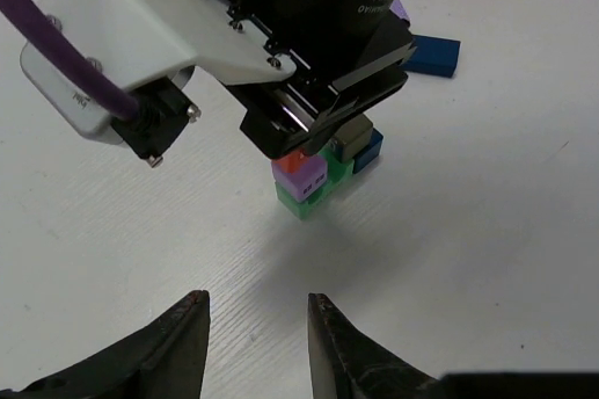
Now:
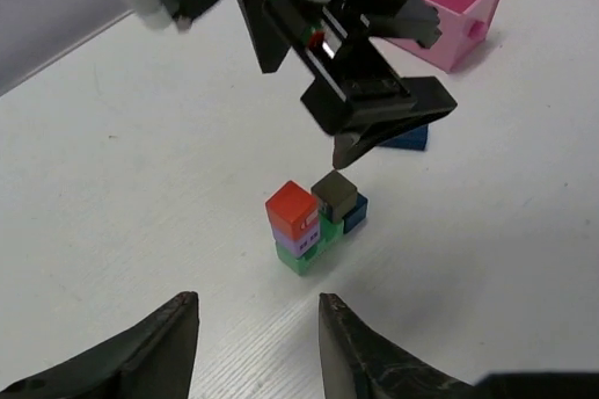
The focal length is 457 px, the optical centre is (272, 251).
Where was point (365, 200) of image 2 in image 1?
[380, 136]
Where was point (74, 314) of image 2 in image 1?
[52, 254]
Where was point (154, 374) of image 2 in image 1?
on the gripper
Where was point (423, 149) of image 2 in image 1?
[451, 75]
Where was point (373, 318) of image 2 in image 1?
[380, 271]
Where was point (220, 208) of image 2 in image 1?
[214, 137]
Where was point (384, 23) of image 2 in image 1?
moved
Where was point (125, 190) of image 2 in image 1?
hidden
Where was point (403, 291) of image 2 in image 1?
[415, 242]
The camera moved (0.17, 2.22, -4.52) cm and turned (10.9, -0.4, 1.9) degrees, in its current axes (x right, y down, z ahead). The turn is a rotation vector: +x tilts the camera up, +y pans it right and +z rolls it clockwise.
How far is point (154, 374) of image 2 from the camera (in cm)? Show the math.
In image 1: it moves with the camera, so can't triangulate
Estimated depth ≈ 9.8 cm
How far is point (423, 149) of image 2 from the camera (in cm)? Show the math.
In image 1: (451, 75)
Lens distortion: small
With the camera's turn undone = (451, 75) rotated by (-10.9, 0.4, -1.9) degrees = (441, 163)
Parallax in x = 441 - 423 = 18 px
Pixels from centre = 441 - 272 = 169 px
Depth = (focal length × move right - pixels from centre × move ahead) / parallax = (457 × 0.17 - 169 × (-4.52)) / 18 = (77.69 - (-763.88)) / 18 = 841.57 / 18 = 46.8 cm
